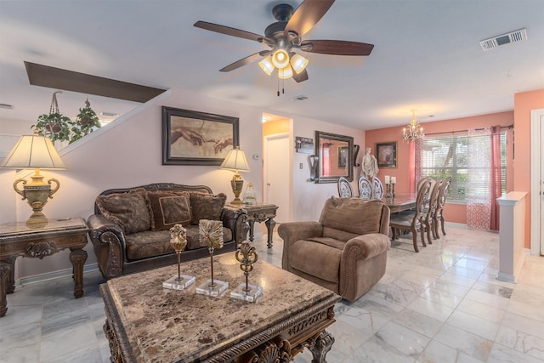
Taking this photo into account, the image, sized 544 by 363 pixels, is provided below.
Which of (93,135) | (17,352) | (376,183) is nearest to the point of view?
(17,352)

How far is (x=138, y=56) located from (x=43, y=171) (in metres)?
1.64

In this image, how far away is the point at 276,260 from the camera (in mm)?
3357

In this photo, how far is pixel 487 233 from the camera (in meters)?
4.88

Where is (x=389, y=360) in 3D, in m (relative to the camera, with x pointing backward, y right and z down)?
(-1.56, 0.73, 1.11)

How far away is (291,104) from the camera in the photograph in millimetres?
4387

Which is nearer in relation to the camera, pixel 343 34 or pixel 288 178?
pixel 343 34

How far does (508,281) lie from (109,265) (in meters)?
4.04

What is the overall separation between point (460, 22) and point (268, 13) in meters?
1.50

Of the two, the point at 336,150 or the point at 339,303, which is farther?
the point at 336,150

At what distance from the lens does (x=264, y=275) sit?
1571 mm

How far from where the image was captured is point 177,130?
3609 millimetres

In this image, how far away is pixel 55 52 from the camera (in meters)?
2.45

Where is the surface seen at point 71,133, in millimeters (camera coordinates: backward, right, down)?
(-3418, -2702, -642)

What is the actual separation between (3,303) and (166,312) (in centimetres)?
193

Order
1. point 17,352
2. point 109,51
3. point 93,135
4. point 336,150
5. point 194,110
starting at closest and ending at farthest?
point 17,352 → point 109,51 → point 93,135 → point 194,110 → point 336,150

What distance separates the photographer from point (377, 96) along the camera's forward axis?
153 inches

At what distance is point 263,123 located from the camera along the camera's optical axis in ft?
19.9

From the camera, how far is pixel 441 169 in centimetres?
573

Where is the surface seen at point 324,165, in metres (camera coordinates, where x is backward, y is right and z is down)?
(-5.96, 1.23, -0.38)

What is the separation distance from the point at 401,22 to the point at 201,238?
84.7 inches

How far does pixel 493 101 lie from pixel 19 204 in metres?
6.64

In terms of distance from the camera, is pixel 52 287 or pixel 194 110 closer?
pixel 52 287
